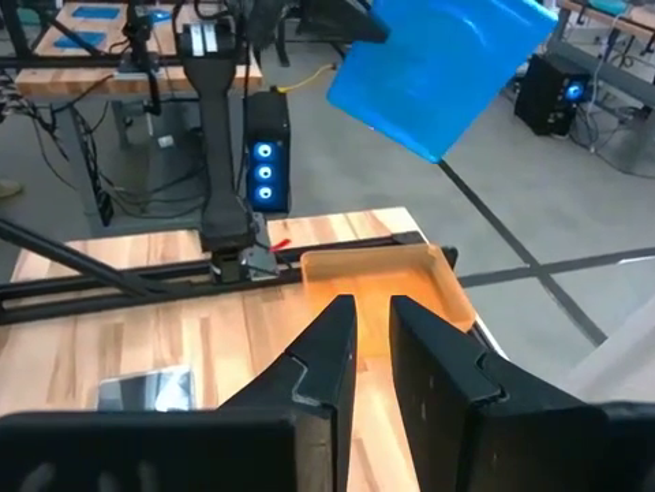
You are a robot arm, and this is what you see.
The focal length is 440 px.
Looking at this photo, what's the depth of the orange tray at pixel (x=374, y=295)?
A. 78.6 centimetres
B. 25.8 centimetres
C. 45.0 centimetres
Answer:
A
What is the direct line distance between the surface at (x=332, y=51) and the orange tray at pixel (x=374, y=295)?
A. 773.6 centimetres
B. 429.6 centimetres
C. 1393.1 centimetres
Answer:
B
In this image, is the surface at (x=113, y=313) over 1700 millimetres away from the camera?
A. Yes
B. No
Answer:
B
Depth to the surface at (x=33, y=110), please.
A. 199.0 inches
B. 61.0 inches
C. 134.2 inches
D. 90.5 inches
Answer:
B
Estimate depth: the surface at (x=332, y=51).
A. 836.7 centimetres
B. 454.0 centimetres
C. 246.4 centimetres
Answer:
B
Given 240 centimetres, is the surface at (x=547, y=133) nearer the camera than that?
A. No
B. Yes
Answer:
A
